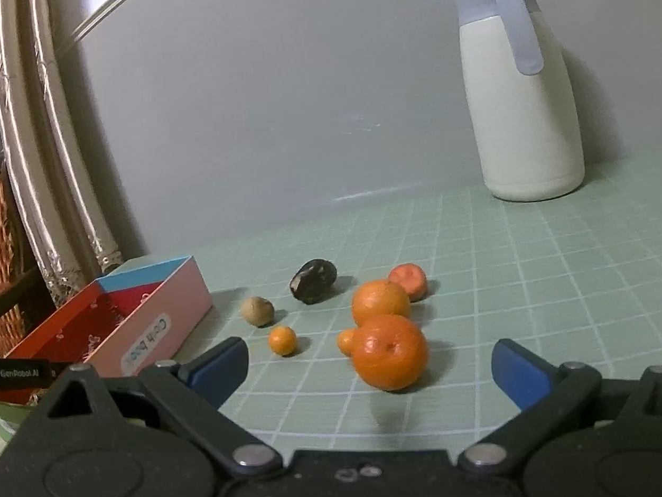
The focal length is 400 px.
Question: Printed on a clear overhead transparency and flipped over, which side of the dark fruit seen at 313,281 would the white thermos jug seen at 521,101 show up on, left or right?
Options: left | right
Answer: left

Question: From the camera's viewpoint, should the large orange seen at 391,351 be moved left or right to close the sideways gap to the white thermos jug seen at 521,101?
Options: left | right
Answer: right

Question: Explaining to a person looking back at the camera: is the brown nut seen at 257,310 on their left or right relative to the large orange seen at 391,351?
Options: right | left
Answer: right

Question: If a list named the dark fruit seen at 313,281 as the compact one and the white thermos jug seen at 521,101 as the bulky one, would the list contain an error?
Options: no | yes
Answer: no

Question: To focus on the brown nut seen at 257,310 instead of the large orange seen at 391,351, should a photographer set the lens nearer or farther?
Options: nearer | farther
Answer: farther

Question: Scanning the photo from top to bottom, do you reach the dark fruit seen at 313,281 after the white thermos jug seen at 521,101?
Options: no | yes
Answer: yes

